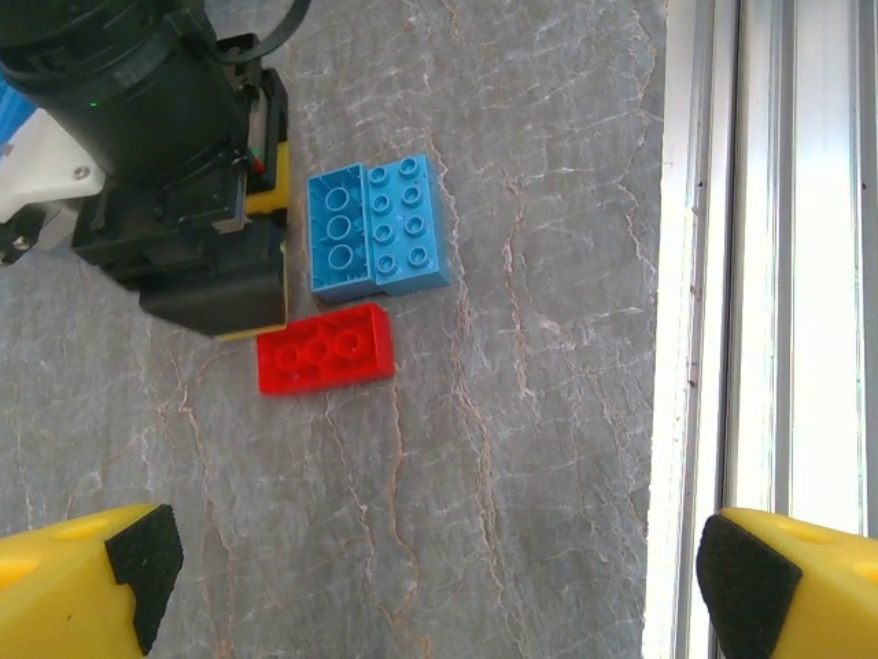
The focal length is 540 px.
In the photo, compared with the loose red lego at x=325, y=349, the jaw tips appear lower.
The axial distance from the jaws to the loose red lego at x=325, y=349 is 153 millimetres.
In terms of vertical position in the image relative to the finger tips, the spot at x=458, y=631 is further down.
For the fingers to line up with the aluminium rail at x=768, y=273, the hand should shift 137 millimetres right.
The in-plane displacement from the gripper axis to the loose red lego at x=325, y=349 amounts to 53 millimetres left and 46 millimetres down.
